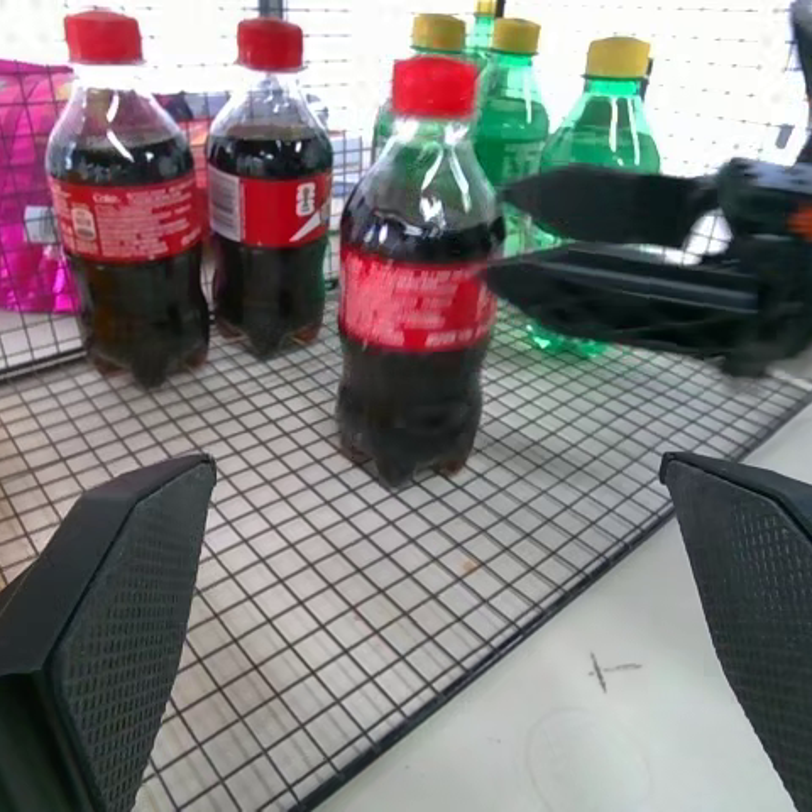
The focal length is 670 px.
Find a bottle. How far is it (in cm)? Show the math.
Location: (422, 224)
Edges: (416, 469), (424, 57)
Apparent size = √((424 - 416)² + (469 - 57)²) = 412 px
Actual size ≈ 14.5 cm
Depth = focal length × actual size / apparent size = 670 × 14.5 / 412 = 23.6 cm
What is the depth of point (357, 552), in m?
0.25
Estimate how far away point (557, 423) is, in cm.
32.4
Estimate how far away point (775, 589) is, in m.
0.07
